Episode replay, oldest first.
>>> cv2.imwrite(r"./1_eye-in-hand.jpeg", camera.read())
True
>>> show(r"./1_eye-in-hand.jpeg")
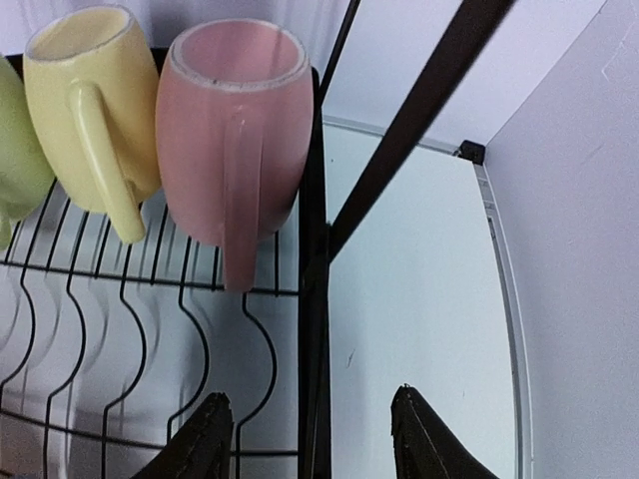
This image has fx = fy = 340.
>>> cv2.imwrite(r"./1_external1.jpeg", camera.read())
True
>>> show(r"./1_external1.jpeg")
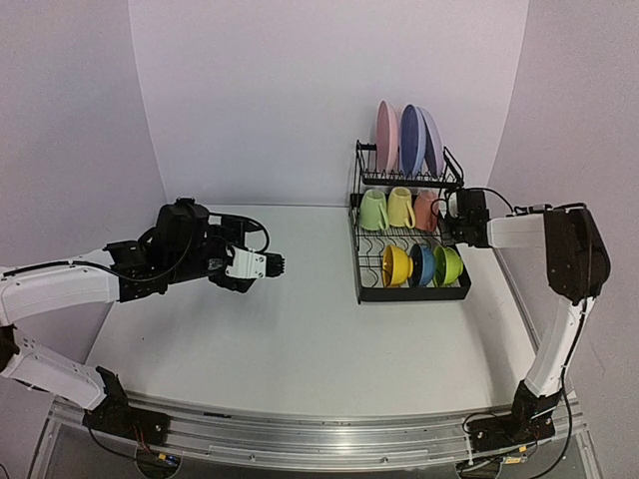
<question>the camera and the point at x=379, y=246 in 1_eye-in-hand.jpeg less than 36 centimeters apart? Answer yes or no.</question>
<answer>Yes</answer>
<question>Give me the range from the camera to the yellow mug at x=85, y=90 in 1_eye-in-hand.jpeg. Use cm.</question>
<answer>Roughly 11 centimeters</answer>
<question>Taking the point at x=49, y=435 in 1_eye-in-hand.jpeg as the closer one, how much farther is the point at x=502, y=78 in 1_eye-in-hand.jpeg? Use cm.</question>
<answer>Roughly 13 centimeters</answer>
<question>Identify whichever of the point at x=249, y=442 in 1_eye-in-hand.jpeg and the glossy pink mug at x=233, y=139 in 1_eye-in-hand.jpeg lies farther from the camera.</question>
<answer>The point at x=249, y=442 in 1_eye-in-hand.jpeg</answer>
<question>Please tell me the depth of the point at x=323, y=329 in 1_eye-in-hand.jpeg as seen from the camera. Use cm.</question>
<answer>Roughly 13 centimeters</answer>
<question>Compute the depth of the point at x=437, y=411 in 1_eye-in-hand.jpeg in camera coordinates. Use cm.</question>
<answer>Roughly 20 centimeters</answer>
